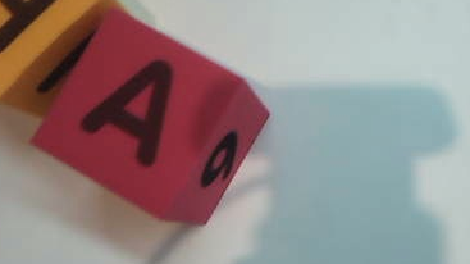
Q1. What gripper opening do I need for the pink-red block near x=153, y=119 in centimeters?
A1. 6.5 centimeters.

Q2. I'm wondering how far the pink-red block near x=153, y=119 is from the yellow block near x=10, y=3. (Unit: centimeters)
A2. 6.2 centimeters.

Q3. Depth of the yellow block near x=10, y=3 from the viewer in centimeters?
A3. 18.9 centimeters.

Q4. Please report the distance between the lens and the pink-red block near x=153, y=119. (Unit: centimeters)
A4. 18.1 centimeters.

